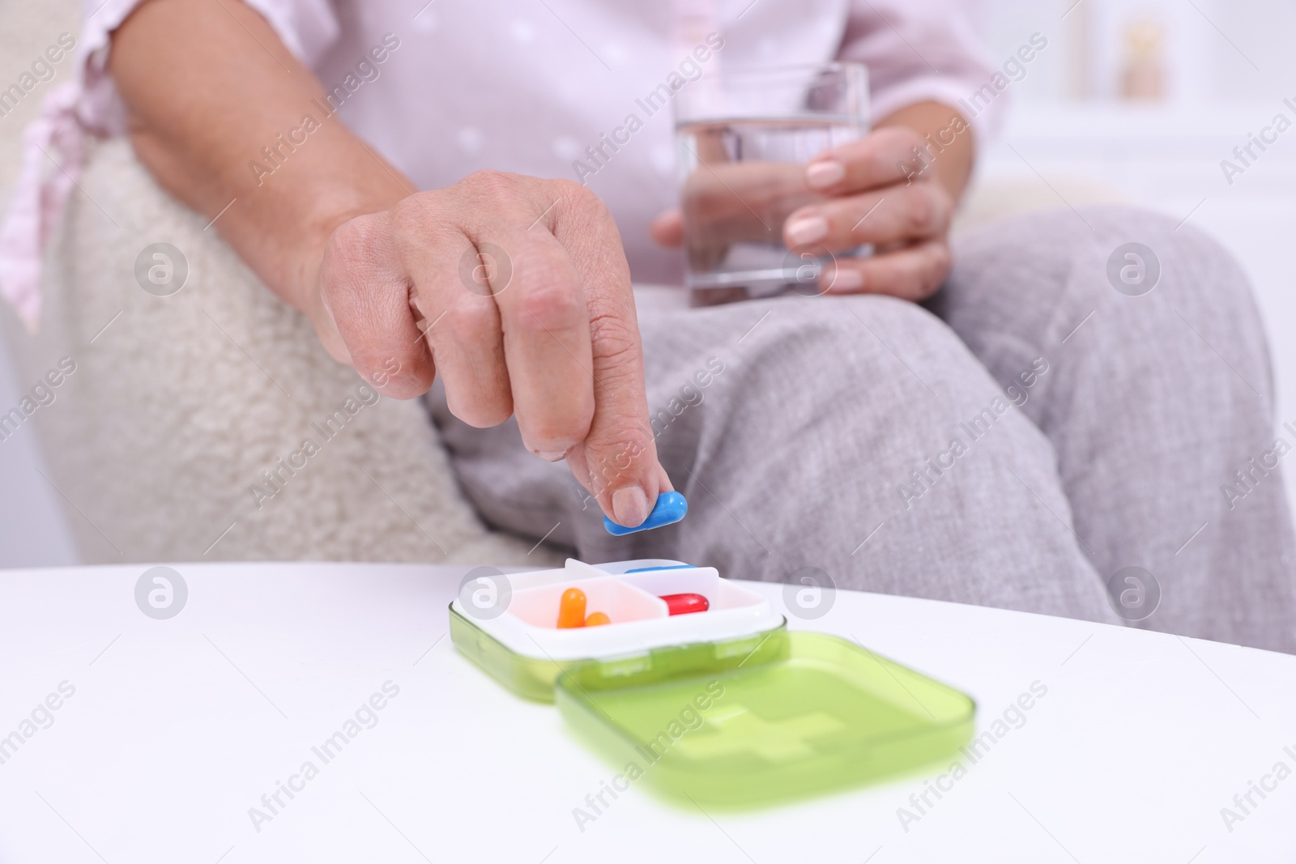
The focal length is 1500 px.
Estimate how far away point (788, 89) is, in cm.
50.4
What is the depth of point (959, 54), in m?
0.677
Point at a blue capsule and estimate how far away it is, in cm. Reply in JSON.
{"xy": [658, 516], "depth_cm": 36.1}
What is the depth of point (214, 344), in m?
0.518
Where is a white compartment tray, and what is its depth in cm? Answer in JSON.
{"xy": [620, 605], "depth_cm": 35.2}
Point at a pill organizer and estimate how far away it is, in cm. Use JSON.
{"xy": [706, 684], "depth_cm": 31.4}
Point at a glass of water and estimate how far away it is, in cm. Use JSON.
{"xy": [758, 171], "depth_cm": 50.7}
